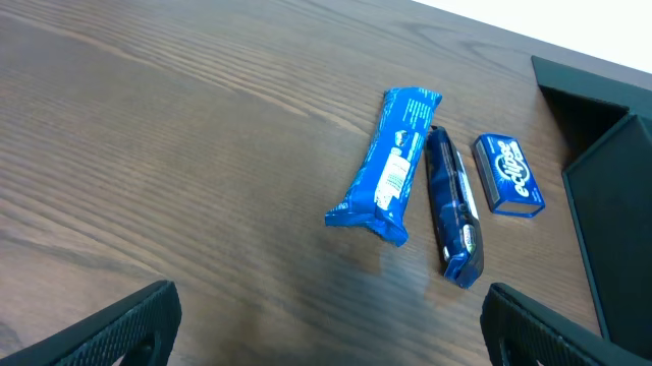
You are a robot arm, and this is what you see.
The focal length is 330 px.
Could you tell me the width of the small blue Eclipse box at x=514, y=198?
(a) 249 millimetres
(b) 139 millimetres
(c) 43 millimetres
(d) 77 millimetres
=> (c) 43 millimetres
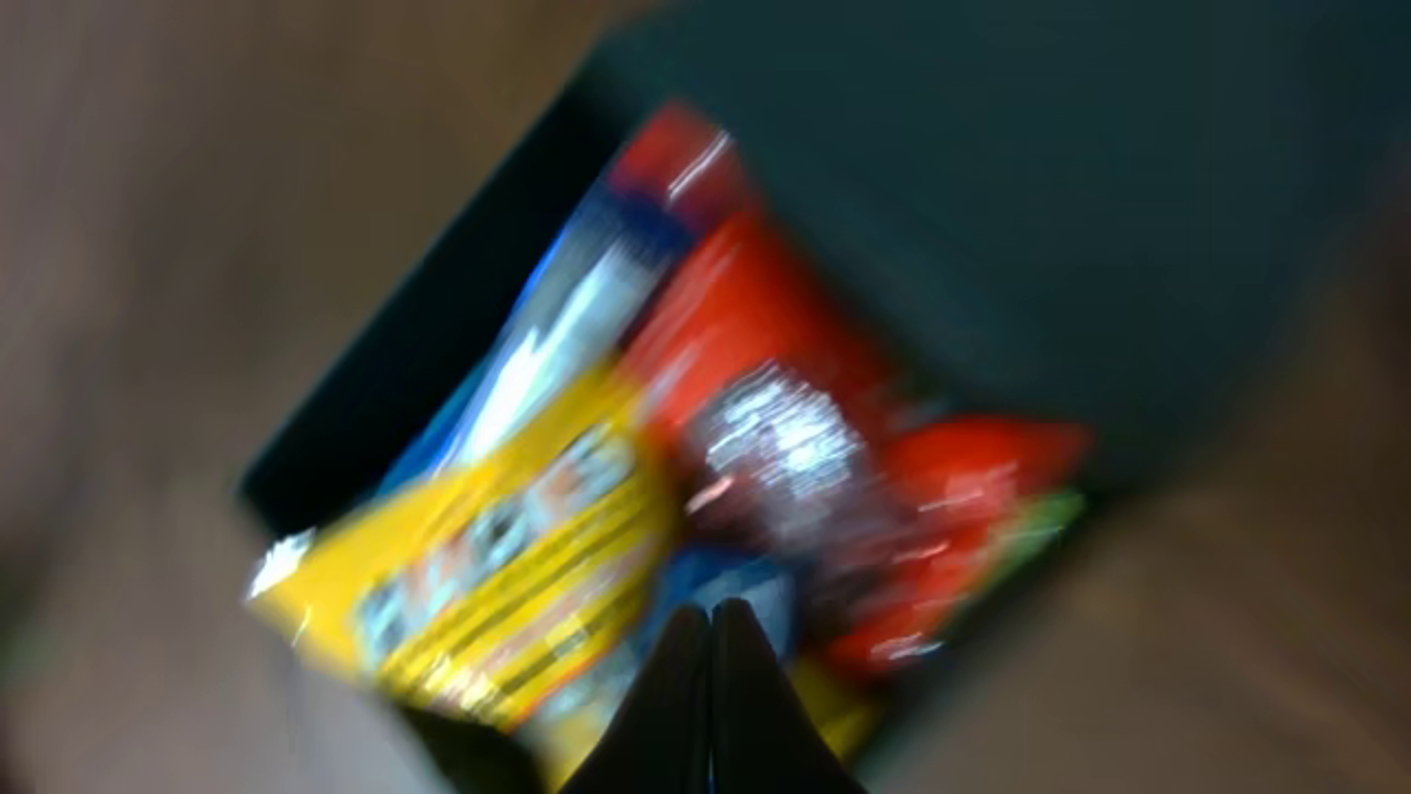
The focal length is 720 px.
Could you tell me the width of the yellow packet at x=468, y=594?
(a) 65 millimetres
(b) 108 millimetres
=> (a) 65 millimetres
